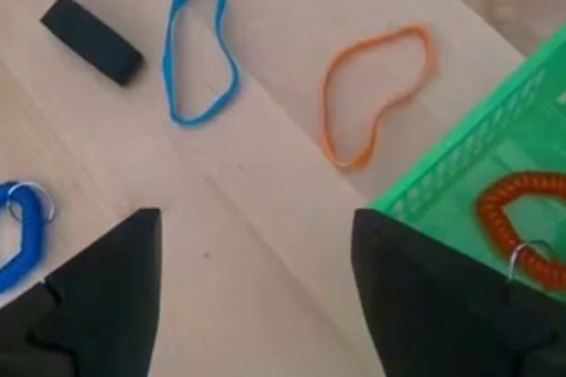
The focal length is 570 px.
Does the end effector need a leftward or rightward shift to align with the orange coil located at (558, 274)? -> right
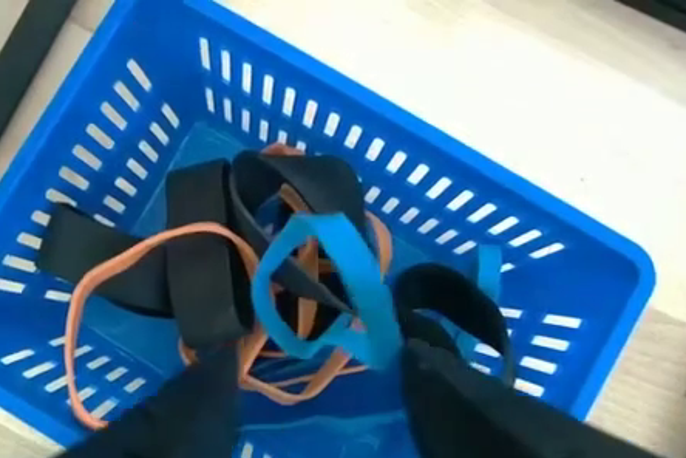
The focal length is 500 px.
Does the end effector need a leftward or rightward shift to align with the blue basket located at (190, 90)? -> left
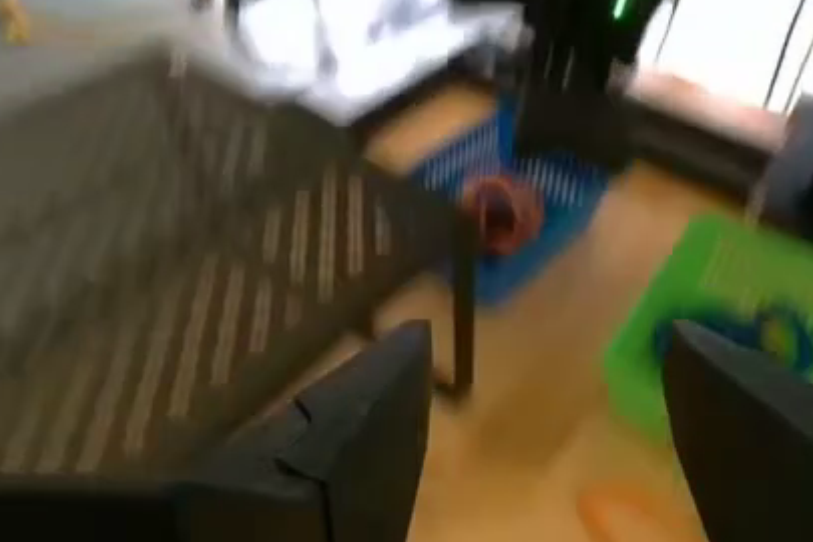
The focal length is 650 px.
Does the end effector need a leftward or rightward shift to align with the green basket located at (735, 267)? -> right
